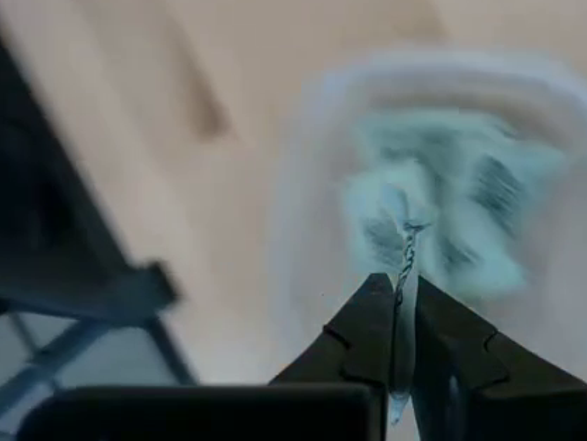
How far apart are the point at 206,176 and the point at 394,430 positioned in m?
0.14

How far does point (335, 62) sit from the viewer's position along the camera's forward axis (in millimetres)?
169

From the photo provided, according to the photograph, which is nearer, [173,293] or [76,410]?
[76,410]

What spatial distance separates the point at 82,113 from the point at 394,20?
0.523ft

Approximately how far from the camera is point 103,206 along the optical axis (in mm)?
248

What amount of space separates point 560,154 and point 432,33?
0.06 m

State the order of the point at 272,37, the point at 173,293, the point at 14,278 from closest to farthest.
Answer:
the point at 272,37 → the point at 173,293 → the point at 14,278

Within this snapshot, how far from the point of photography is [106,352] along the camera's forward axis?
0.918ft

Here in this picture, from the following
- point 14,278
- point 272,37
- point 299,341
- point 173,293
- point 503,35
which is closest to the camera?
point 503,35

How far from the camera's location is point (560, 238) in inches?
5.94

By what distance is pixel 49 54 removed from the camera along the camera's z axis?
0.758 ft

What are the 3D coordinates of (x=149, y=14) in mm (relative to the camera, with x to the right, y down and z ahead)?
(-60, -87, 199)

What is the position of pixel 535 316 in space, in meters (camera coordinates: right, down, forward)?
(0.091, 0.036, 0.163)

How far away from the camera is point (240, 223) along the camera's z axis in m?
0.21

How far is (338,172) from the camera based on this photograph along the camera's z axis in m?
0.18

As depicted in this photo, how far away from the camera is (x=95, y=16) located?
8.34 inches

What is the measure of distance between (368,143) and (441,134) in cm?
2.8

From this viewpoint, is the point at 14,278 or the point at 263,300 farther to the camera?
the point at 14,278

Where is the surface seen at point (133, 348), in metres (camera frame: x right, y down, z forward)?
(-0.089, 0.072, 0.269)

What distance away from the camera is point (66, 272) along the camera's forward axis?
27.4 centimetres

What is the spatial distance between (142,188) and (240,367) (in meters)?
0.10

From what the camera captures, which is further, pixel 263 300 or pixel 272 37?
pixel 263 300

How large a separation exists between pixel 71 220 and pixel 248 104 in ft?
0.43
